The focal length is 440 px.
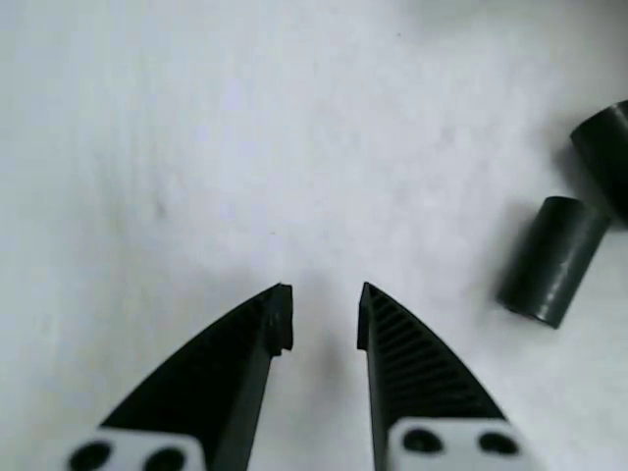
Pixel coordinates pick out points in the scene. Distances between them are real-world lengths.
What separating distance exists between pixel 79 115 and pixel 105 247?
0.059 meters

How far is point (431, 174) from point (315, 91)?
0.052 m

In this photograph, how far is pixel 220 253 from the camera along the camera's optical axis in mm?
159

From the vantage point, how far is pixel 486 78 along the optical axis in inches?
5.79

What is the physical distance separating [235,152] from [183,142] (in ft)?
0.072

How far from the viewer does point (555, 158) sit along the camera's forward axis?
0.451 ft

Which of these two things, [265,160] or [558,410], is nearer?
[558,410]

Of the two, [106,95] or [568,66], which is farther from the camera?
[106,95]

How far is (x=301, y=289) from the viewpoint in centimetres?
14.9

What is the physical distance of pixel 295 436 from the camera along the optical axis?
0.141m

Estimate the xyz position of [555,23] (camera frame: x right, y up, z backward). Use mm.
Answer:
(79, 69, -145)

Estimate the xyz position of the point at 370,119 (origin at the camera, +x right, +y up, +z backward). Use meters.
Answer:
(0.020, 0.040, -0.154)

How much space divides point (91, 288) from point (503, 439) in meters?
0.151

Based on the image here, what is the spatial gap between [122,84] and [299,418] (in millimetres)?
147

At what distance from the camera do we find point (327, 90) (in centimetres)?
16.0

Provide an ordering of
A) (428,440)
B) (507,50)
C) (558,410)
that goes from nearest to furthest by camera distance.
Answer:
(428,440) → (558,410) → (507,50)

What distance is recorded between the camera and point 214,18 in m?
0.178

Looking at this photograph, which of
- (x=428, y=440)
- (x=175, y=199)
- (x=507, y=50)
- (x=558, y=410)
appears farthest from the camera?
(x=175, y=199)

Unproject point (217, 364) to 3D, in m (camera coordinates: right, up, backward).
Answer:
(-0.021, -0.029, -0.098)

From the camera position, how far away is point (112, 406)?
15.9 centimetres

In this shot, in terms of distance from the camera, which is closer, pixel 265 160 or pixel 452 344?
pixel 452 344

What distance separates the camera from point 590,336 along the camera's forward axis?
4.99 inches

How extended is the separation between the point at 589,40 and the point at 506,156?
1.80 inches
